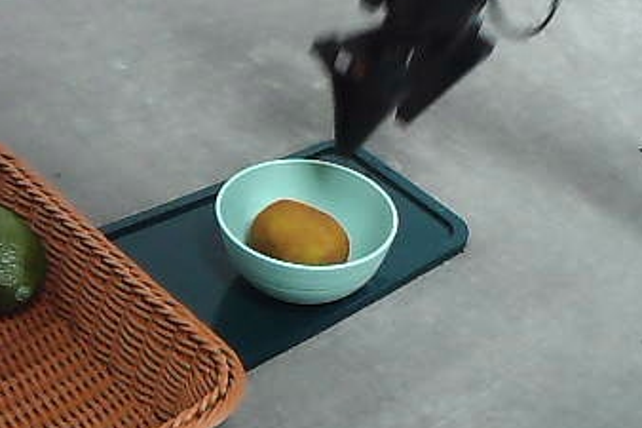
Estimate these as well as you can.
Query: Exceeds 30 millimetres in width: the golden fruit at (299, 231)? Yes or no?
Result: yes
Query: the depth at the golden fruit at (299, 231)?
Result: About 57 centimetres from the camera.
